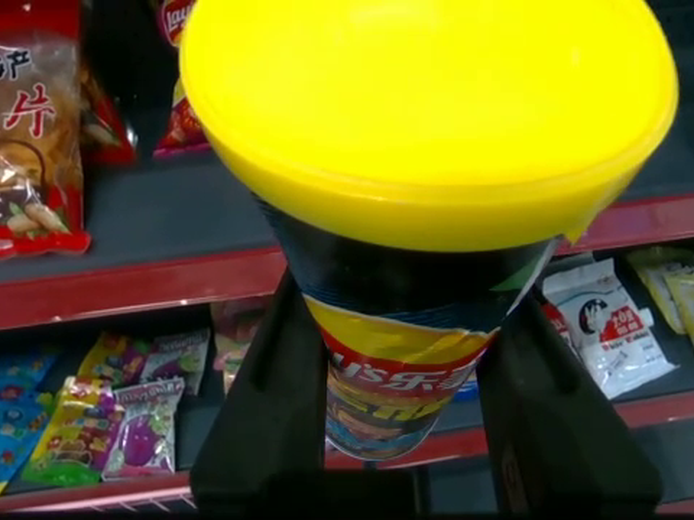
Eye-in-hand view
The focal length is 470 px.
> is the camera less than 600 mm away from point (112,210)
yes
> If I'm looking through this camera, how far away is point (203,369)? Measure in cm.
77.2 cm
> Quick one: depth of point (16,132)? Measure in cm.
41.0 cm
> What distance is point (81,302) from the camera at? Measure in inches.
15.3 in
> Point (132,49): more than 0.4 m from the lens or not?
yes
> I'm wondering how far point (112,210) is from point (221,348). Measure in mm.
401 mm
